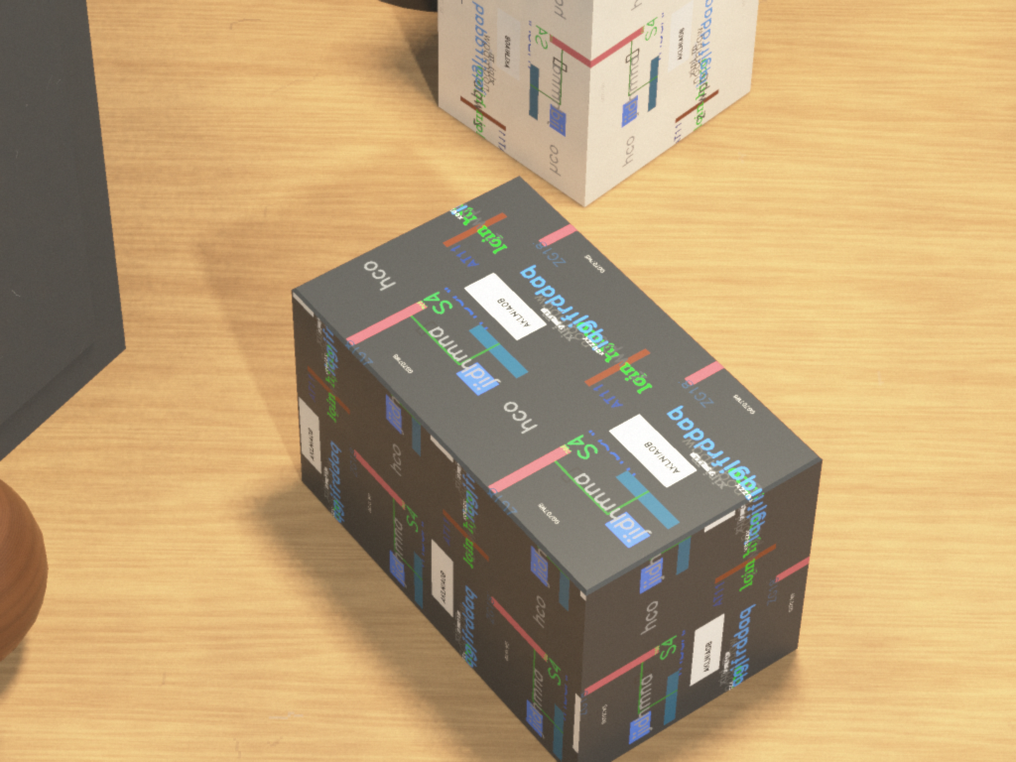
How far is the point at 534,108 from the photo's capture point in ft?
2.855

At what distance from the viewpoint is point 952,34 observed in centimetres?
93.3

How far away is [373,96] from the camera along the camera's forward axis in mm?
910

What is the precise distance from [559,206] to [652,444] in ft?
0.570

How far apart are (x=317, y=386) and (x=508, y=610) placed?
0.266ft

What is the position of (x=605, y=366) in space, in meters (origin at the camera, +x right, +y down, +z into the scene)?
(0.023, -0.003, 0.736)

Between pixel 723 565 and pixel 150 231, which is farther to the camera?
pixel 150 231

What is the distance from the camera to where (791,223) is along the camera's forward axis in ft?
2.873

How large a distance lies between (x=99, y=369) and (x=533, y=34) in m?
0.222

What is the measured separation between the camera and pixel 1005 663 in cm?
76.9

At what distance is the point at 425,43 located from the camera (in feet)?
3.041

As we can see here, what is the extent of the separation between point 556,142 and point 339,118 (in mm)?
72

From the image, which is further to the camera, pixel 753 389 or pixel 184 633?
pixel 753 389

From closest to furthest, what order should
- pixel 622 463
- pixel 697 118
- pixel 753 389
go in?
pixel 622 463, pixel 753 389, pixel 697 118

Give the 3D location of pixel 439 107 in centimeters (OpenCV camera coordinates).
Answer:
(-2.0, -8.1, 90.7)

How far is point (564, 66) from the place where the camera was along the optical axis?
84.8 cm

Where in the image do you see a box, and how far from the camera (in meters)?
[553,471], 0.713 meters

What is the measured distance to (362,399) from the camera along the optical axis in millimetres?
747
